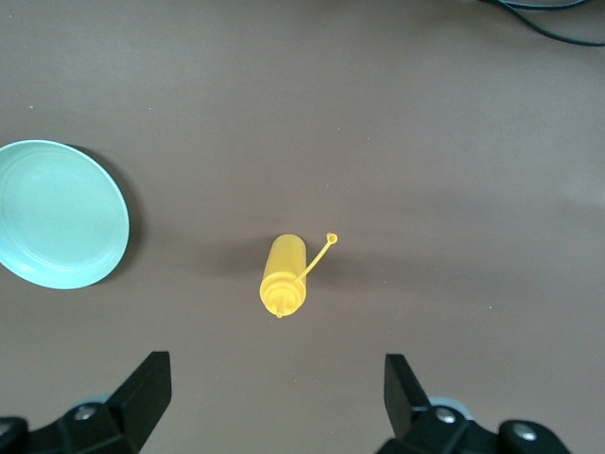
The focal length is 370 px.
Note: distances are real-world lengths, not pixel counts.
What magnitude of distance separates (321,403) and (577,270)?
0.430m

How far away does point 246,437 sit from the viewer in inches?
23.70

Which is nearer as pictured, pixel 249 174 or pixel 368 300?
pixel 249 174

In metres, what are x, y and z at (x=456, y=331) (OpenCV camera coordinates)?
(0.227, 0.155, 0.546)

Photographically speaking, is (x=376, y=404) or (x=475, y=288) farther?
(x=376, y=404)

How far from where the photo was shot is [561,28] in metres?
0.434

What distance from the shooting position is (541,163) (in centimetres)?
47.7

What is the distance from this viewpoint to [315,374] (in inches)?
22.30

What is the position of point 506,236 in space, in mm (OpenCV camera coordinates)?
(280, 12, 505)

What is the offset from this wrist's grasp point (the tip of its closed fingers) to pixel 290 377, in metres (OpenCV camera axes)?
(-0.011, 0.173, 0.405)

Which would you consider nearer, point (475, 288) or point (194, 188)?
point (194, 188)

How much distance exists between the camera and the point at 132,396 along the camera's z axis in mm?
117

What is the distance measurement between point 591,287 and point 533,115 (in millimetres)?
270

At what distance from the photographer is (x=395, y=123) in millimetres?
463

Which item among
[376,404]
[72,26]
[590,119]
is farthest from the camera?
[376,404]

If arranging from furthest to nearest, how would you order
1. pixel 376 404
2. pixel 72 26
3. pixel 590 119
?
pixel 376 404 > pixel 590 119 > pixel 72 26

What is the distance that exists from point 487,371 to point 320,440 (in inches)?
11.47

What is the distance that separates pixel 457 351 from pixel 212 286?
38.2cm

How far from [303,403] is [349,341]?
133mm

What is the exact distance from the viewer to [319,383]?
572mm

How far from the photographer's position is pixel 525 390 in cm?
57.8

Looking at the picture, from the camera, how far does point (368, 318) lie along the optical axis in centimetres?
53.8

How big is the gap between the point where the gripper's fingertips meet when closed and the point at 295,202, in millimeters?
339

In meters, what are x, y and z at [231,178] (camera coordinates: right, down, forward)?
(-0.097, -0.066, 0.481)

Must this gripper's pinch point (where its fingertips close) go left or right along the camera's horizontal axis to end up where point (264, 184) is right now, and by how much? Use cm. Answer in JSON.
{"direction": "left", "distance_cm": 4.3}

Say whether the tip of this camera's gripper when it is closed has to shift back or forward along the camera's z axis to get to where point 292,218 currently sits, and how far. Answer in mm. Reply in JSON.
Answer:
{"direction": "forward", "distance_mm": 332}

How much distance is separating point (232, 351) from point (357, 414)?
0.230m
